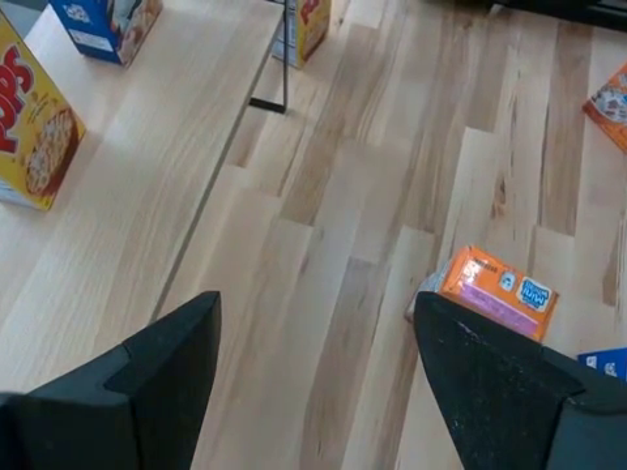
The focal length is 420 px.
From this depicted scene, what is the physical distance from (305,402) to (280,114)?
1.044ft

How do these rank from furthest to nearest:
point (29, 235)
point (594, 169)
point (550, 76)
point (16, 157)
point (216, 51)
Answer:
point (550, 76) > point (594, 169) > point (216, 51) > point (29, 235) > point (16, 157)

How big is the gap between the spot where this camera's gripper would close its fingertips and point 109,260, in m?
0.21

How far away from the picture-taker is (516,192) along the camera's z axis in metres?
0.48

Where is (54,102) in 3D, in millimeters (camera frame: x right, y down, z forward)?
(-170, -87, 264)

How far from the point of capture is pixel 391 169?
48.0cm

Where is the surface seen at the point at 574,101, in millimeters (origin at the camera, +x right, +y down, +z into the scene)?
(311, -161, 526)

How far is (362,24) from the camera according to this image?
0.55m

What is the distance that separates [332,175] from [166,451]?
16.49 inches

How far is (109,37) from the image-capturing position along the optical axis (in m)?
0.30

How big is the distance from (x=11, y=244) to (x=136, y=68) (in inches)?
6.47

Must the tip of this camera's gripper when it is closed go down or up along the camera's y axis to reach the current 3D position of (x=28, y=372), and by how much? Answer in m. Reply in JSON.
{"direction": "down", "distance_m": 0.064}

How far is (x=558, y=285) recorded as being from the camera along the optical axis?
442 mm

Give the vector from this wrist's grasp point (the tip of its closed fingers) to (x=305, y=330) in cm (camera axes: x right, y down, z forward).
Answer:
(-1.2, 7.3, 30.1)

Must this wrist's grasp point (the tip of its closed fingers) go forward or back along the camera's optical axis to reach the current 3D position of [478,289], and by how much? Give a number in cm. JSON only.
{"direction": "forward", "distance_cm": 19.6}

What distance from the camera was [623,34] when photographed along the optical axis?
0.57 m

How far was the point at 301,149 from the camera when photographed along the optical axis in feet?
1.58

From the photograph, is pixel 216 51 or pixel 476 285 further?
pixel 216 51

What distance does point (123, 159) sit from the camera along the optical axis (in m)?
0.30

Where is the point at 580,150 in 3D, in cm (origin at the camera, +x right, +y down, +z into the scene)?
(30.4, -9.6, 50.1)

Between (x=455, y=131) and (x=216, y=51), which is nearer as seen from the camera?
(x=216, y=51)

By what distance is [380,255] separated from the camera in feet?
1.46

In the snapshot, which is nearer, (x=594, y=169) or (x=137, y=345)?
(x=137, y=345)

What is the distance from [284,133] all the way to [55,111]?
26.2cm

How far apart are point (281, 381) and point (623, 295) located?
1.156 feet

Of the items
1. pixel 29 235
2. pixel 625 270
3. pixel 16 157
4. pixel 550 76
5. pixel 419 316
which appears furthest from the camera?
pixel 550 76

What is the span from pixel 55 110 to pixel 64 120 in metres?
0.01
